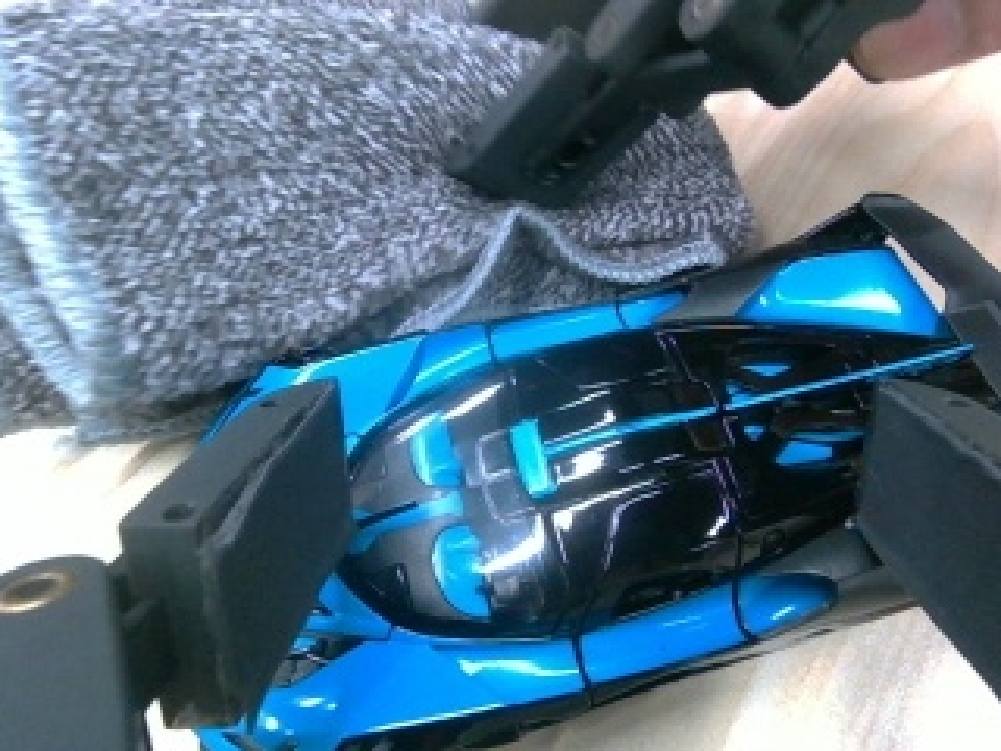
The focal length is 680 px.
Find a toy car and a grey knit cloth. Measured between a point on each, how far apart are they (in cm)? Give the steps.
Toy car: at (605, 449), depth ≈ 9.8 cm
Grey knit cloth: at (189, 208), depth ≈ 10.8 cm
Gap in the image plane ≈ 7.5 cm
Depth gap = 10.8 − 9.8 = 1.0 cm
Total distance = √(gap in the image plane² + depth gap²) = √(7.5² + 1.0²) = 7.6 cm
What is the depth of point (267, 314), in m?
0.11
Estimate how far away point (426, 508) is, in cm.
10.3
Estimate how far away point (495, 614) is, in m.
0.10
